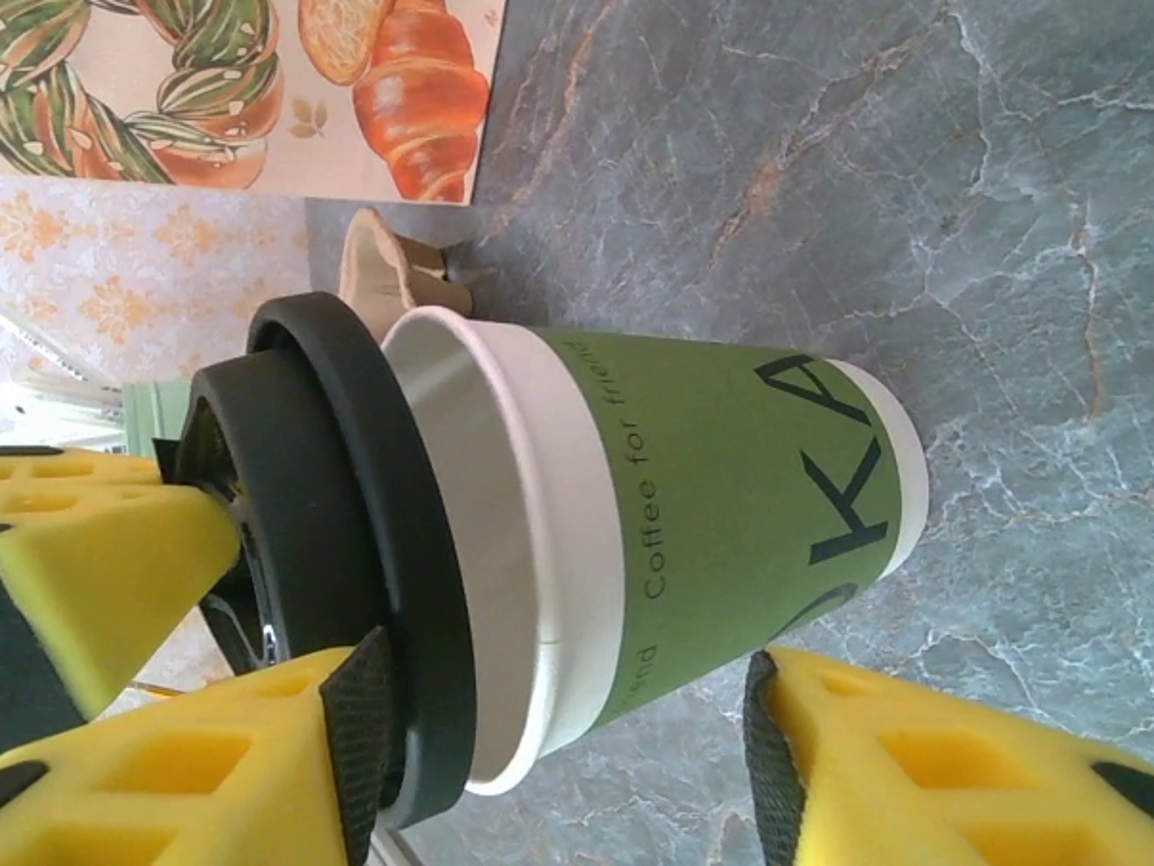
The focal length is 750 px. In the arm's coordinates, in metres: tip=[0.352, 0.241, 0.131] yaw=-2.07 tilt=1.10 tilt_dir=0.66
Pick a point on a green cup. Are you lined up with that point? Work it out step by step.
Green cup: at (705, 501)
Spot straight below the gripper: (1057, 551)
Gap right in the image ≈ -0.016 m
Gap up in the image ≈ 0.016 m
Image right, in the arm's axes = (cos(yaw), sin(yaw)) = (cos(-2.07), sin(-2.07)) = (-0.479, -0.878)
Image up, in the arm's axes = (-sin(yaw), cos(yaw)) = (0.878, -0.479)
Move = gap right × image right + gap up × image up = -0.016 × (-0.479, -0.878) + 0.016 × (0.878, -0.479) = (0.022, 0.006) m
Target = tip + move = (0.352, 0.241) + (0.022, 0.006) = (0.374, 0.247) m
Length of the move = √(0.022² + 0.006²) = 0.023 m
Lined up (within 0.02 m)? 0.023 ≥ 0.02, so no
